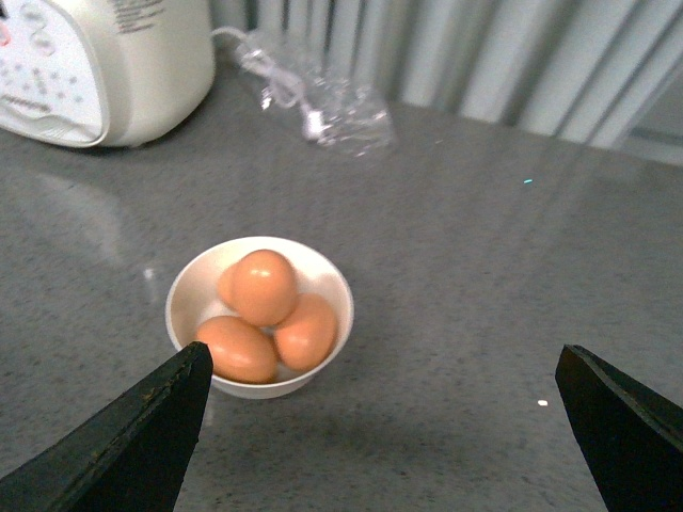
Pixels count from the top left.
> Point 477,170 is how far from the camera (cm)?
Looks like 51.6 cm.
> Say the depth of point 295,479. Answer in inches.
Estimated at 10.0 in.
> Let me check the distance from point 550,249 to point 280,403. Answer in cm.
About 31.5 cm apart.
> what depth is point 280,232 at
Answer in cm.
I'd estimate 39.0 cm.
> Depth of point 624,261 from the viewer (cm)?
Close to 44.0 cm.
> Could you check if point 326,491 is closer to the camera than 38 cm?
yes
